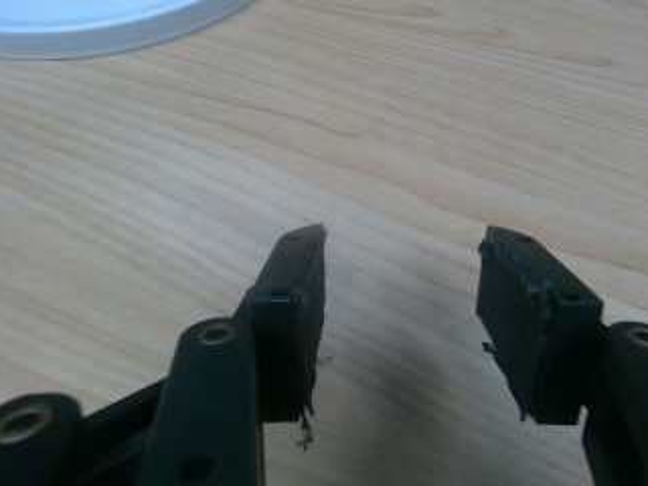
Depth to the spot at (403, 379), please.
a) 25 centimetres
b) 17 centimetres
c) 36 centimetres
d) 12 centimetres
d
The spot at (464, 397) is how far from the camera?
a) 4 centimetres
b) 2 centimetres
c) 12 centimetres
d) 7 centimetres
c
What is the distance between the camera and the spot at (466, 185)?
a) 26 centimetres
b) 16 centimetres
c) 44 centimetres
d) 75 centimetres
b
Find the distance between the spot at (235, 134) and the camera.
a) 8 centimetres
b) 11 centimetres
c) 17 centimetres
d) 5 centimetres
c
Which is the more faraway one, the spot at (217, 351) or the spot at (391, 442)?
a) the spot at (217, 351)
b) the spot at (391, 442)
b
